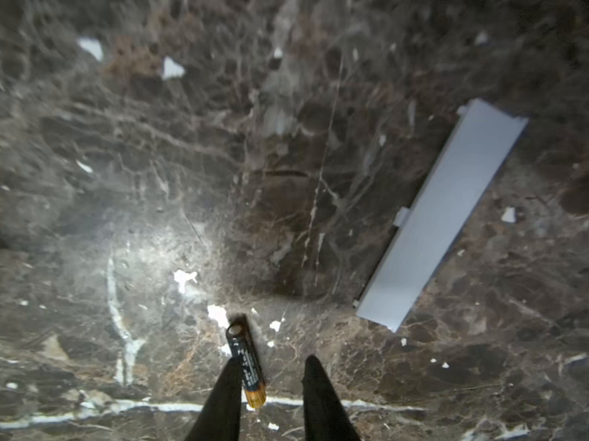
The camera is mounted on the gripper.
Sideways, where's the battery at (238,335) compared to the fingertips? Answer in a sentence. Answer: The horizontal offset in the image from the tool tip to the battery at (238,335) is 1.6 cm to the left.
